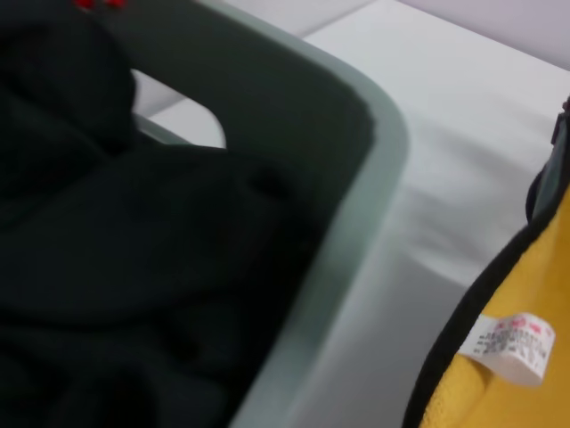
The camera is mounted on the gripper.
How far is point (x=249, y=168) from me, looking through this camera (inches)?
Somewhere near 6.8 inches.
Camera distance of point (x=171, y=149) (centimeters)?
Roughly 18.4 centimeters.
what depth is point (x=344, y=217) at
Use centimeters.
Point (x=344, y=217) sits about 11.7 centimeters away.
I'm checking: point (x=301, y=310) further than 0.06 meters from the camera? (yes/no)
yes
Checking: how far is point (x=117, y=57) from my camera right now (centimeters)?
Its depth is about 20.7 centimeters.
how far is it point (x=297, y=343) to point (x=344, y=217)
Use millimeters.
That's roughly 29 millimeters.
